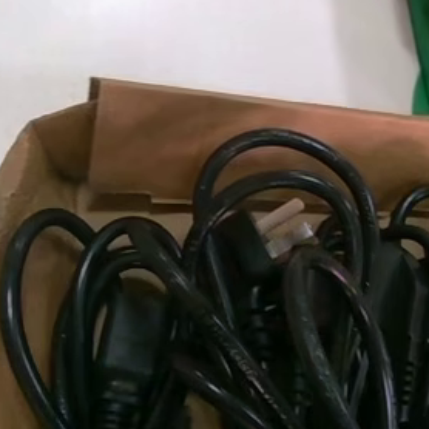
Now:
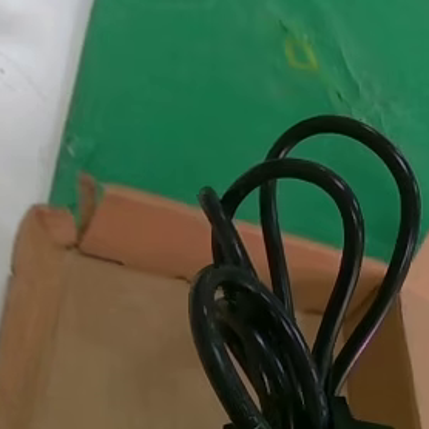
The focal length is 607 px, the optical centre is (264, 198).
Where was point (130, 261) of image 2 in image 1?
out of view
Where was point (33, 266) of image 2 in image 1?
out of view
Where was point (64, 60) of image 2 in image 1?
out of view
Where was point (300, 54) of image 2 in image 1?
out of view
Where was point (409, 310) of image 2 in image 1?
out of view
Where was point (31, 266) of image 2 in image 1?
out of view
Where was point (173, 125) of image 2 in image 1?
out of view
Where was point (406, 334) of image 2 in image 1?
out of view
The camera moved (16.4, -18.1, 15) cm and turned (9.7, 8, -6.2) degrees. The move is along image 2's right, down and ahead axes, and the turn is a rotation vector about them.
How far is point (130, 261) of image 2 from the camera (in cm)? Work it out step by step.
Match in image 1: out of view, so can't triangulate
Depth by eye: about 33.1 cm
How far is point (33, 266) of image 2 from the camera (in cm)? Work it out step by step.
Match in image 1: out of view, so can't triangulate
Depth by eye: about 27.9 cm
